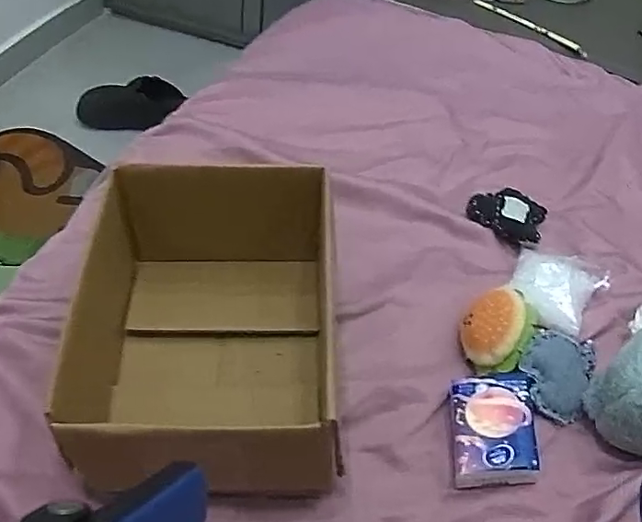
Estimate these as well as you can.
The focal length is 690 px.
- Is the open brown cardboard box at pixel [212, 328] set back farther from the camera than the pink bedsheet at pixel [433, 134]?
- No
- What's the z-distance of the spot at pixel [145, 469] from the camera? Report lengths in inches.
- 14.5in
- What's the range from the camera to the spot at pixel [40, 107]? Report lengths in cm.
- 144.3cm
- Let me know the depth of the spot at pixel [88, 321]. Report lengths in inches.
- 16.0in
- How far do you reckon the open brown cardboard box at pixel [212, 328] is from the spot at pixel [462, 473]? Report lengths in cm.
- 20.3cm
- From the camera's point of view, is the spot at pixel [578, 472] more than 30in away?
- No
